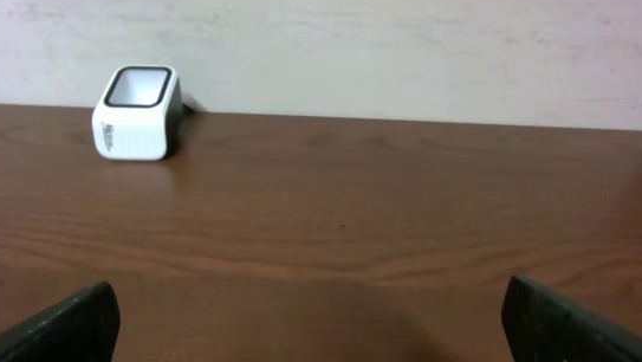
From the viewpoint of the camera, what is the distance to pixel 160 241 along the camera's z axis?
1.147 ft

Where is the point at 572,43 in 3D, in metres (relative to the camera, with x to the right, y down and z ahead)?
(0.364, -0.199, 0.564)

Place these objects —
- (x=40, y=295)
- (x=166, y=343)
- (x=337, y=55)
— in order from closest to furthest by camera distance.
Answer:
1. (x=166, y=343)
2. (x=40, y=295)
3. (x=337, y=55)

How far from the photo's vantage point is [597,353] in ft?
0.23

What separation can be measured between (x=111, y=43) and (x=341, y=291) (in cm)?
49.3

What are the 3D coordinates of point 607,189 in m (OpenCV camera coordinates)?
(0.345, 0.011, 0.474)

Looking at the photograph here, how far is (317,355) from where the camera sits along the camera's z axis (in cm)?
26.4

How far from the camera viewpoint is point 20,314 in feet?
0.91

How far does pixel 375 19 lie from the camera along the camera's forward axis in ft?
1.76

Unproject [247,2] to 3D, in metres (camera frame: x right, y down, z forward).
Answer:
(-0.101, -0.245, 0.520)

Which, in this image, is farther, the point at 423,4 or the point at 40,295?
the point at 423,4

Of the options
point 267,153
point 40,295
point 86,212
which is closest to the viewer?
point 40,295

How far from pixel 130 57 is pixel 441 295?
53.0 centimetres

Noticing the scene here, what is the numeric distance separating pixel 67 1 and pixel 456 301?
61.2 cm

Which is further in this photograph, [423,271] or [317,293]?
[423,271]

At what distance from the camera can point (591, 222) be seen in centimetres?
41.5

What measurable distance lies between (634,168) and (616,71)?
6.38 inches

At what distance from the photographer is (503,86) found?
59.5 centimetres

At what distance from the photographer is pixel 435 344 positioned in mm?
278

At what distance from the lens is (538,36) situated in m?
0.56

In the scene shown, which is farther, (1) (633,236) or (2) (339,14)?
(2) (339,14)

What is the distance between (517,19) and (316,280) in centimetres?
47.4

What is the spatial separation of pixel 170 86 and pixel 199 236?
0.22 meters
